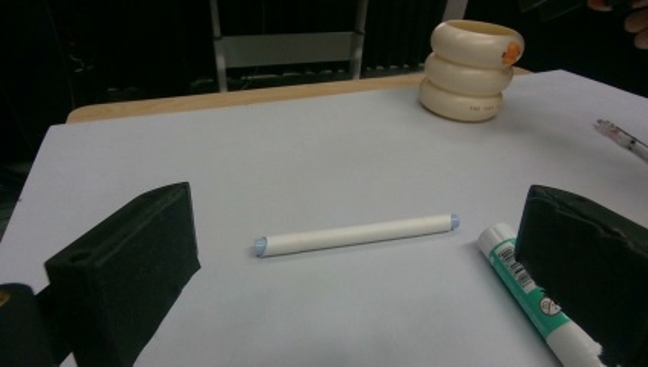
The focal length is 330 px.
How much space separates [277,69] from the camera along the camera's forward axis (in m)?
2.144

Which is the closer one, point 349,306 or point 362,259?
point 349,306

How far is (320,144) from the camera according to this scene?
340 mm

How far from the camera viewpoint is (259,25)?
5.778 feet

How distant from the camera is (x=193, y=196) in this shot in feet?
0.861

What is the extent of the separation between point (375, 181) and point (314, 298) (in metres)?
0.133

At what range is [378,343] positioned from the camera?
17.5cm

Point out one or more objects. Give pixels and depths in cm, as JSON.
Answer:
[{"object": "pen", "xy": [622, 138], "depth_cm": 38.3}, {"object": "white stick", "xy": [355, 233], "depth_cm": 23.0}, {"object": "green-and-white glue stick", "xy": [529, 295], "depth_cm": 18.6}]

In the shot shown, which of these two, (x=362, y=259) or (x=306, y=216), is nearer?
(x=362, y=259)

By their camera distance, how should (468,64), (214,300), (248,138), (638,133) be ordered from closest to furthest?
1. (214,300)
2. (248,138)
3. (468,64)
4. (638,133)

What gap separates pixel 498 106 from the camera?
405 millimetres

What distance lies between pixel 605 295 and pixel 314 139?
0.298 m

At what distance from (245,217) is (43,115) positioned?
140.7 cm

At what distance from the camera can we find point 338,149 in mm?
335

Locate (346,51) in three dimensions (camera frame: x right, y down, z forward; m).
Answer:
(0.126, -0.757, 1.891)

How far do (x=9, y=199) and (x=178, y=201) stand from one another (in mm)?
1452

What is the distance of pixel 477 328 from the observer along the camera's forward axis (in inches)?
7.29

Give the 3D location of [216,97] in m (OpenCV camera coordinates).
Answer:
(-0.152, -0.123, 0.468)
